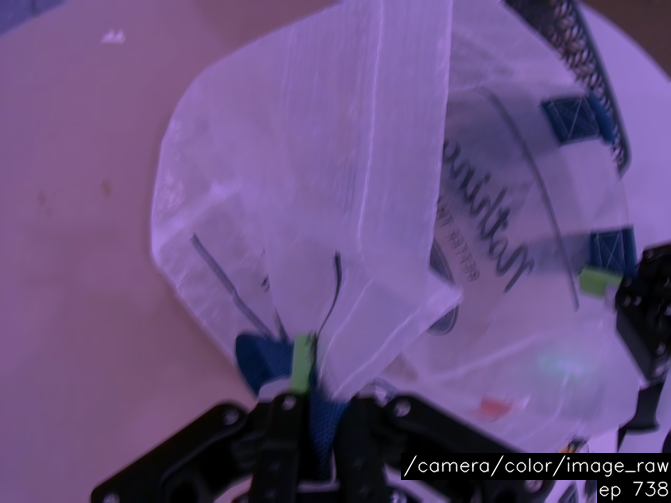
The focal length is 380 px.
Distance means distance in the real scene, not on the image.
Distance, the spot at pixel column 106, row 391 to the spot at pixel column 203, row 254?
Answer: 14.7cm
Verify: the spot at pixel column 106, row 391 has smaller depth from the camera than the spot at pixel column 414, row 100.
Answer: nope
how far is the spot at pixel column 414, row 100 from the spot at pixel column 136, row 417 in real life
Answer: 32.0cm
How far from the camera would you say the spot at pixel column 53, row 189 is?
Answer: 23.7cm
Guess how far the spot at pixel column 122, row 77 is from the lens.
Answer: 25.4cm
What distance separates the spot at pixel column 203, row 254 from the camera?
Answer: 28.5cm
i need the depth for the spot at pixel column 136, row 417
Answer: 27.7cm
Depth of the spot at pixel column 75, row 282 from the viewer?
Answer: 25.1cm
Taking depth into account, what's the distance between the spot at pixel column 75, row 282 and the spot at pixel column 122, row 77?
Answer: 17.5cm
